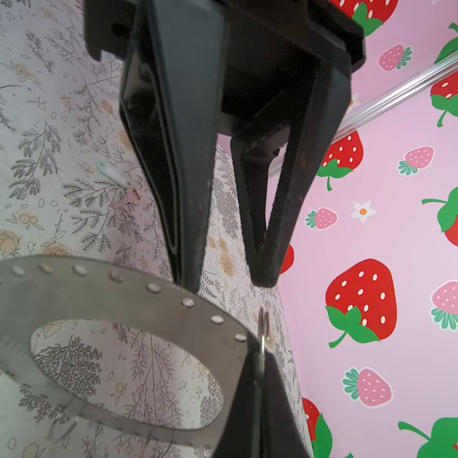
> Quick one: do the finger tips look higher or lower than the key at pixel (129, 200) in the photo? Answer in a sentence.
The finger tips are lower in the photo.
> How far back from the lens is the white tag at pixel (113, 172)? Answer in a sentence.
I'd say 35.0cm.
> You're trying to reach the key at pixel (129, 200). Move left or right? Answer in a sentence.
The answer is left.
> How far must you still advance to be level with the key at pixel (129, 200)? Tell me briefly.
About 26.9cm along the axis.
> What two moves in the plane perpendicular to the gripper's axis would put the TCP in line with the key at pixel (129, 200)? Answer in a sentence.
The gripper should go 17.7cm left and 4.6cm down.
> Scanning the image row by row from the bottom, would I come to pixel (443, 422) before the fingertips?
Yes.
